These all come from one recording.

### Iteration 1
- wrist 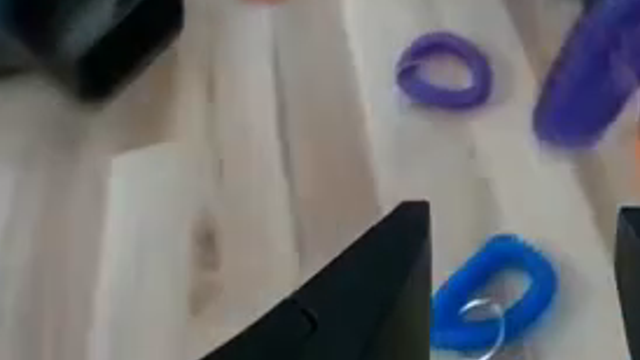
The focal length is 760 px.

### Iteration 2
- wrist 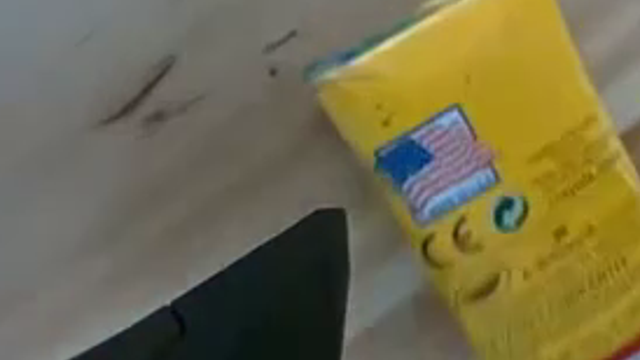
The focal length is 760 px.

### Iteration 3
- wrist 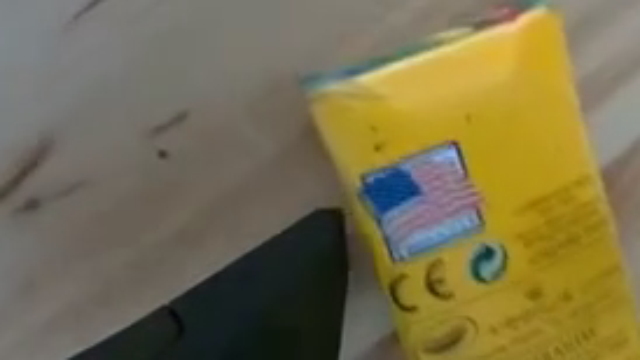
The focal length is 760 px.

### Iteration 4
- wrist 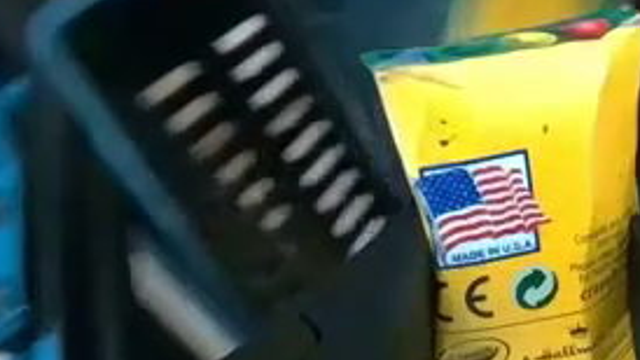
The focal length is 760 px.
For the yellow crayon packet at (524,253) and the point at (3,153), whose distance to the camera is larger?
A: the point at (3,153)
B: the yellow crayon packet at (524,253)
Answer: A
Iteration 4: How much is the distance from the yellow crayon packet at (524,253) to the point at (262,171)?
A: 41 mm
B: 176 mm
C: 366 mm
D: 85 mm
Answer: D
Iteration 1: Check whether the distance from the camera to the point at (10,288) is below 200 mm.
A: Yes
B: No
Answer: B
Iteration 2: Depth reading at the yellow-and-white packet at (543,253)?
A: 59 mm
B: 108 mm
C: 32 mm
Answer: B
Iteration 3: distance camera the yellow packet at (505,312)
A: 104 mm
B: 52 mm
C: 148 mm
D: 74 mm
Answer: A
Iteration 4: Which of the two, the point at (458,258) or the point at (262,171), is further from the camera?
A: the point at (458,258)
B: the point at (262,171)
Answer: B
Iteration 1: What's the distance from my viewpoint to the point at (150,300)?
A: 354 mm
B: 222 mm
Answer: A
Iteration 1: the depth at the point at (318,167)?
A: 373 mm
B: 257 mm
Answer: A
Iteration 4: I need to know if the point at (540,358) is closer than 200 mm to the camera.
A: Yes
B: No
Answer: A
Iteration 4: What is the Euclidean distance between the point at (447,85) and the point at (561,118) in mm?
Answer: 13 mm
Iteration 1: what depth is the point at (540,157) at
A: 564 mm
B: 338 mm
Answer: B
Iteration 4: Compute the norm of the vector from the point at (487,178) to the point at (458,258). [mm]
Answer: 10 mm
